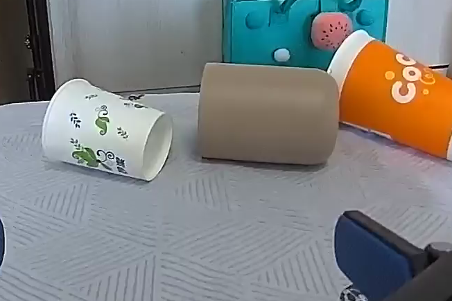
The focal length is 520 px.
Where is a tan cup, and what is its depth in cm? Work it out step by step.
Pixel: (263, 115)
Edges: (198, 110), (337, 118)
Apparent size = sqrt((337 - 198)**2 + (118 - 110)**2) = 139 px
Real size ~ 10.4 cm
Depth = focal length * real size / apparent size = 520 * 10.4 / 139 = 38.9 cm
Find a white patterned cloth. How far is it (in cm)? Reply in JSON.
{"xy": [205, 259], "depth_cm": 29.6}
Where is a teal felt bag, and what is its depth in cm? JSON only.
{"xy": [270, 12], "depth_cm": 84.9}
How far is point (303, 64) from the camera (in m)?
0.889
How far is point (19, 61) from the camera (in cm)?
131.4
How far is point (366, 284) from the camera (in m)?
0.110
